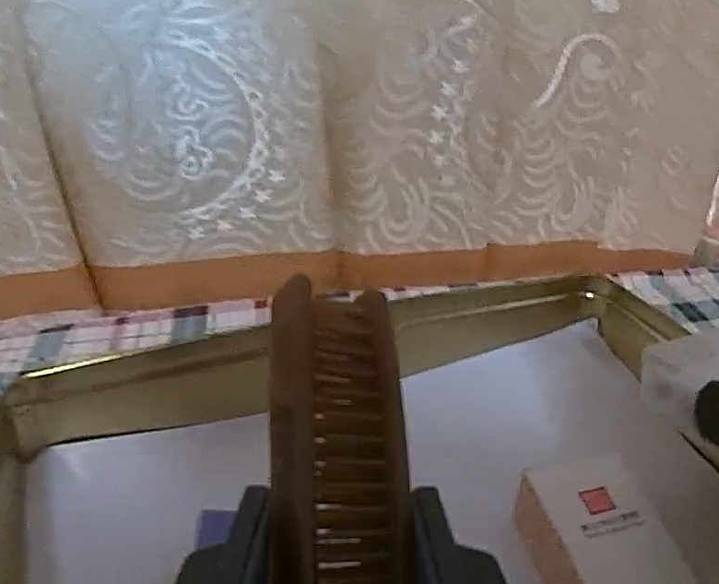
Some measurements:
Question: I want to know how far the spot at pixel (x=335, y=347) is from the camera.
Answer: 11.4 cm

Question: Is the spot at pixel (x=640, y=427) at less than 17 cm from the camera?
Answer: no

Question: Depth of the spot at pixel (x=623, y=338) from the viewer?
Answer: 26.9 cm

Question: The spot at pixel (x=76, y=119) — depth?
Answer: 26.2 cm

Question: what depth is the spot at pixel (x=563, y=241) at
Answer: 36.9 cm

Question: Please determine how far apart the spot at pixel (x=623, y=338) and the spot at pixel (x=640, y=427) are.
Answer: 5.1 cm

